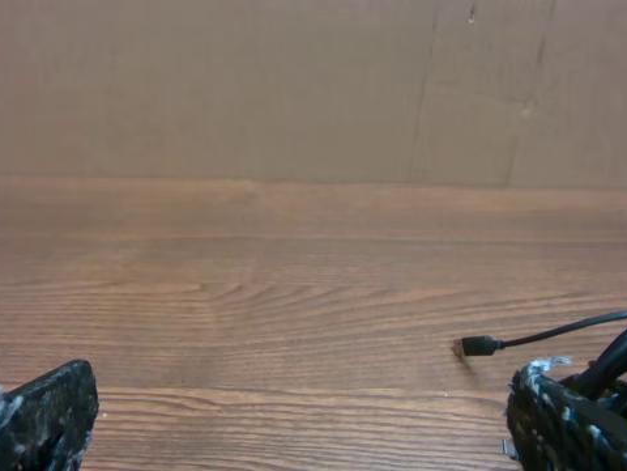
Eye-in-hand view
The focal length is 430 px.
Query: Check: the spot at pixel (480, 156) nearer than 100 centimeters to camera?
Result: Yes.
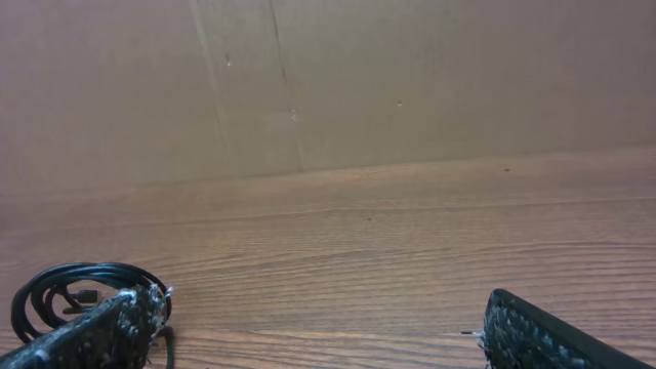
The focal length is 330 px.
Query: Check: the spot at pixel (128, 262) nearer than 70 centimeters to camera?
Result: Yes.
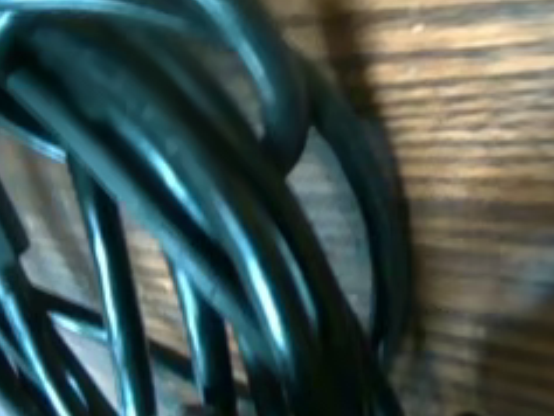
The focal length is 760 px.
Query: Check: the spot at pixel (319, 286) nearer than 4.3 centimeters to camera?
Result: No.
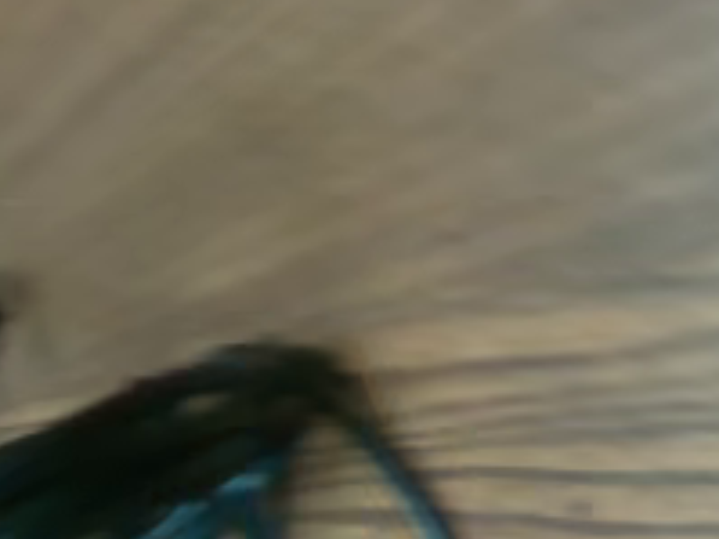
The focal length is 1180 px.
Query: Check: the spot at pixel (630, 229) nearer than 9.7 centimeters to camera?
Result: No.
